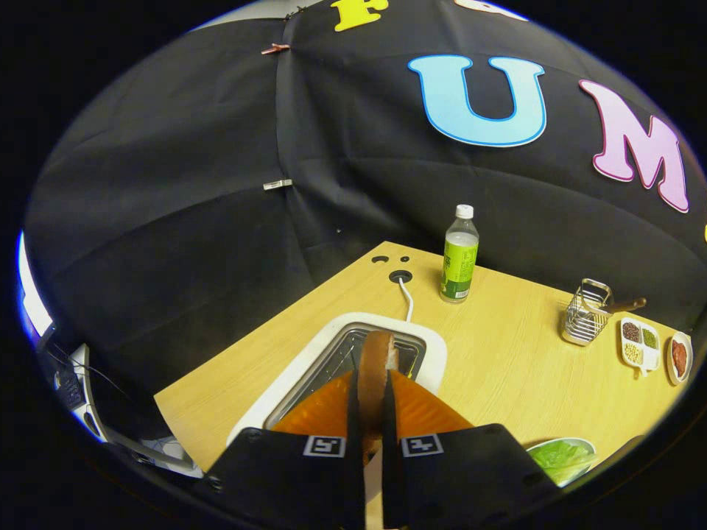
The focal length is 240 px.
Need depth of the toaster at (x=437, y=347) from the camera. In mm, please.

173 mm

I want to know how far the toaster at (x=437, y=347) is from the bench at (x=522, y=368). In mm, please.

248 mm

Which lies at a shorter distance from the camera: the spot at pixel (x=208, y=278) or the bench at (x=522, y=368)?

The bench at (x=522, y=368)

